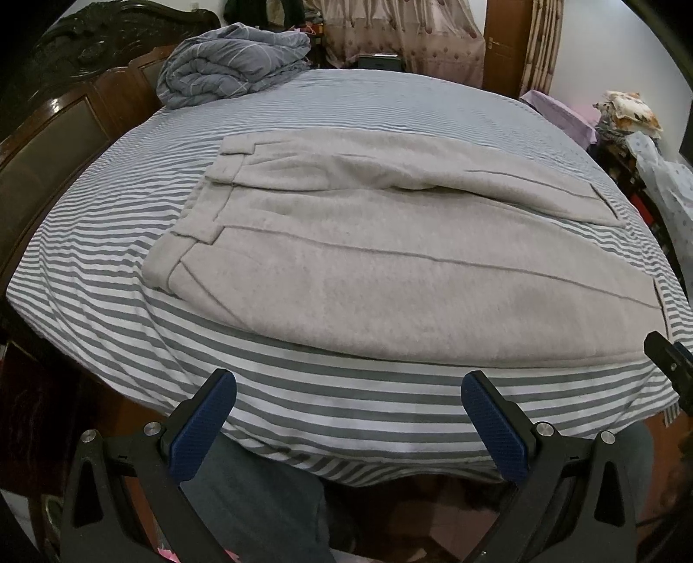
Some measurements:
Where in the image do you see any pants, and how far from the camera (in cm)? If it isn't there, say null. (368, 269), 25.3cm
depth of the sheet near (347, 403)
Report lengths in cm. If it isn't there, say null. 19.8
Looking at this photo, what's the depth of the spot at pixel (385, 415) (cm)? 19.2
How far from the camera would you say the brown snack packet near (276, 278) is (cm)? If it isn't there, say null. null
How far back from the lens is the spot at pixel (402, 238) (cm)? 27.8
